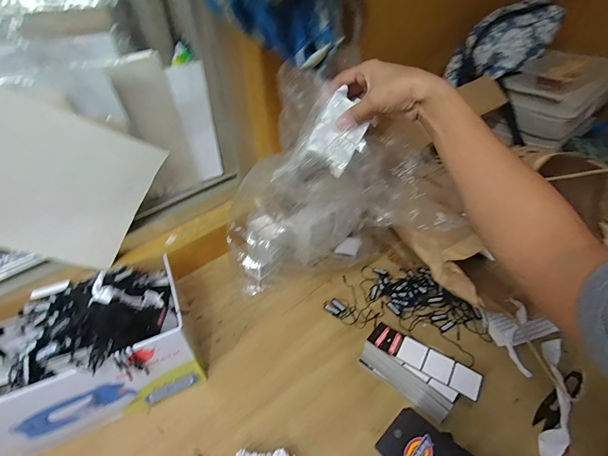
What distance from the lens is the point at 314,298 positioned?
537 millimetres

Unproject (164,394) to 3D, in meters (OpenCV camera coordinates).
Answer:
(-0.178, 0.212, 0.423)

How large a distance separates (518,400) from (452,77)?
670mm

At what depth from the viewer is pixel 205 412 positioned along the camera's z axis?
424 mm

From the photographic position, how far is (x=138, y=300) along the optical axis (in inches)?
14.30

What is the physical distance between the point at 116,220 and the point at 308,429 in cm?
39.3

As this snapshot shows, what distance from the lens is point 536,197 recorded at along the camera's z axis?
0.992 feet

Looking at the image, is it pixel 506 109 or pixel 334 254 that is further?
pixel 506 109

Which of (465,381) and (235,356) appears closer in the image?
(465,381)

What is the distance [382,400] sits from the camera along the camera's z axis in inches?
16.80

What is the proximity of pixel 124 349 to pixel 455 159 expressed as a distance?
0.388m

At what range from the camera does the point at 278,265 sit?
0.533 m

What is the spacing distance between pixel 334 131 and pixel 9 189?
410mm

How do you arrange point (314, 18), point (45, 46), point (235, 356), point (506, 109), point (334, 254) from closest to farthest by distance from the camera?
1. point (314, 18)
2. point (45, 46)
3. point (235, 356)
4. point (334, 254)
5. point (506, 109)

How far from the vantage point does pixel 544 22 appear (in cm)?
70.6

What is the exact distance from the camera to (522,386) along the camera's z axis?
1.411ft

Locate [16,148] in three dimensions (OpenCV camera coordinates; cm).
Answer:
(-34.3, -9.5, 39.6)

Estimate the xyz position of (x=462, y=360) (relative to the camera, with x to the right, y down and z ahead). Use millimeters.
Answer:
(220, 184, 460)

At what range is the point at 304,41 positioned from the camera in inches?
12.87

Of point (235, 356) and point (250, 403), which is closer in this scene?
point (250, 403)

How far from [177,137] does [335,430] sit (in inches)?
18.28

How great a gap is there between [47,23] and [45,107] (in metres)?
0.088

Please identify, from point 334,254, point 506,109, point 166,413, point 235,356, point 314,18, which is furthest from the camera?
point 506,109
